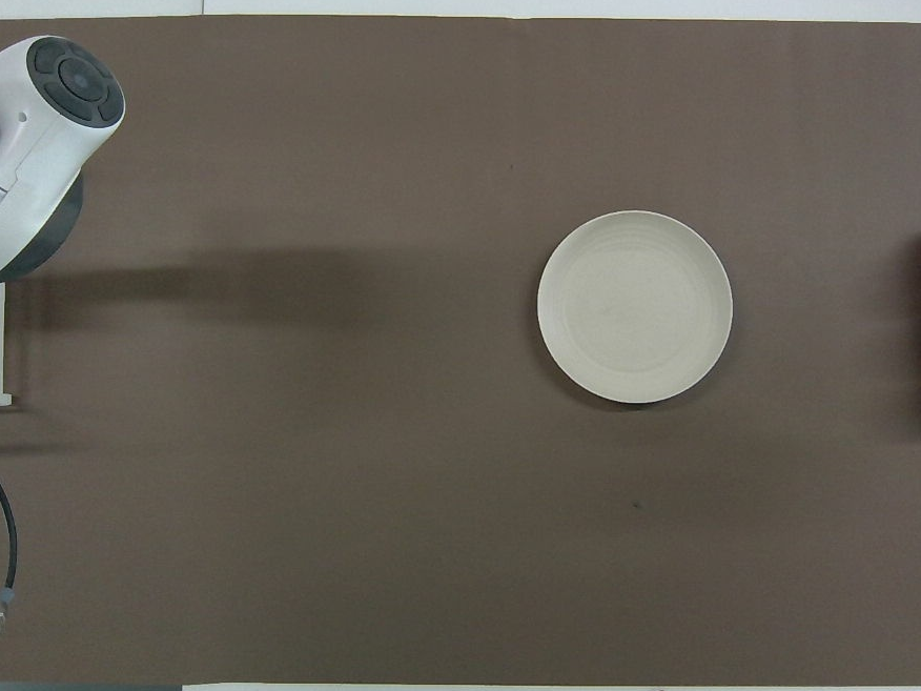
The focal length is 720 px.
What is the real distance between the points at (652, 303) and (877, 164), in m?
0.330
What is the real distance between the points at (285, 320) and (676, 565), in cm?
53.8
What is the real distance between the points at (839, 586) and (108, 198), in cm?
97.7
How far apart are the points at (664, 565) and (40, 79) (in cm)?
74.7
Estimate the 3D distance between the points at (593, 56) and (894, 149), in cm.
38.6
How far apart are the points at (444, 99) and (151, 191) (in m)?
0.374
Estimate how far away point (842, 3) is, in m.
0.903
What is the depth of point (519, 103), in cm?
88.9
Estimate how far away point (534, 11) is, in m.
0.902
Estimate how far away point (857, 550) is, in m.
0.823
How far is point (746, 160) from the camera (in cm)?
88.1
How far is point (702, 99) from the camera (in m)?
0.888
